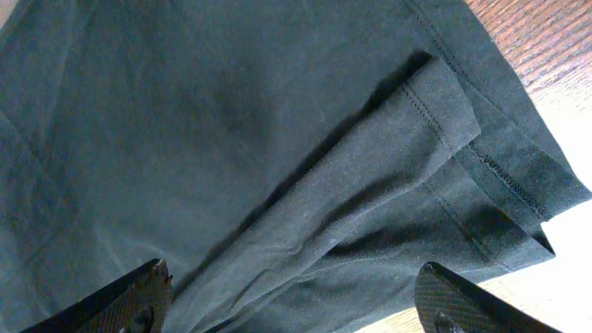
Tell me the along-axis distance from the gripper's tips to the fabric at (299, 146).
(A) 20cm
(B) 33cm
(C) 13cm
C
